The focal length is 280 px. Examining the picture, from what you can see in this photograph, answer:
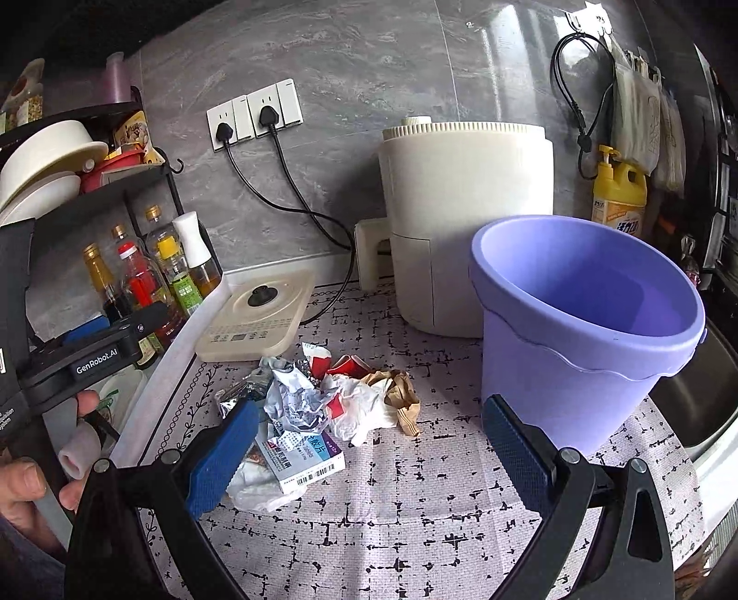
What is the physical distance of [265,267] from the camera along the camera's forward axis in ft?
1.781

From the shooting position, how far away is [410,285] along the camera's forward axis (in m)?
0.336

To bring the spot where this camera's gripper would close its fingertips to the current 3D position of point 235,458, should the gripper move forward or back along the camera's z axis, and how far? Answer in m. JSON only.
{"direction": "back", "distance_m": 0.042}

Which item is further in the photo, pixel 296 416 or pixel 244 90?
pixel 244 90

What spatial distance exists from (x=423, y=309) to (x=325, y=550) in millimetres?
279

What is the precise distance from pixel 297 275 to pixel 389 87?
38.1 centimetres

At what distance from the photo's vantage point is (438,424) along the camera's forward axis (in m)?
0.259

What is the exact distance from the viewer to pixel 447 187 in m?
0.241

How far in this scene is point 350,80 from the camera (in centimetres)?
34.4

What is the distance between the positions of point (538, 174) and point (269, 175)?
0.429m

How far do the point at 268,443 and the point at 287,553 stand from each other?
4.10 inches

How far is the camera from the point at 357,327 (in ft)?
1.346

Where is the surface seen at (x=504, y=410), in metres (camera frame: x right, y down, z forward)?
(0.050, 0.035, 0.093)

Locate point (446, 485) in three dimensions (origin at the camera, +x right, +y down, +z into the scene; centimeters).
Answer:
(6.7, 14.5, 20.5)

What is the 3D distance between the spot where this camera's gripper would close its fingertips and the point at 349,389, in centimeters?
14.2

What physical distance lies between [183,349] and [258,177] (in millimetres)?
333

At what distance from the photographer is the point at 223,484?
7.5 cm

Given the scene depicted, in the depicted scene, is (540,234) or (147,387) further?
(147,387)

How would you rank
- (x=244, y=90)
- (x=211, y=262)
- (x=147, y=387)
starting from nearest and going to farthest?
(x=147, y=387)
(x=244, y=90)
(x=211, y=262)

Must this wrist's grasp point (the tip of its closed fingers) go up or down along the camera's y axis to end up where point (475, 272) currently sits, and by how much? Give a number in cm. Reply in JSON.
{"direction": "up", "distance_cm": 6.4}

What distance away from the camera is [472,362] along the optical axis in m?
0.316

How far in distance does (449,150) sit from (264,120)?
0.334 metres

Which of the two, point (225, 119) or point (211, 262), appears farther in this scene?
point (211, 262)

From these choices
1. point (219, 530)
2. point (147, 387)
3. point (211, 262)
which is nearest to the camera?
point (219, 530)

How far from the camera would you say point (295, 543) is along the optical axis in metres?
0.177

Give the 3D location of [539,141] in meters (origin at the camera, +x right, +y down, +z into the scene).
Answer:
(0.166, -0.170, 0.199)

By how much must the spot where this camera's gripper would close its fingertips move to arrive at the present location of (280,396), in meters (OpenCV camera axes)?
(-0.073, 0.029, 0.090)
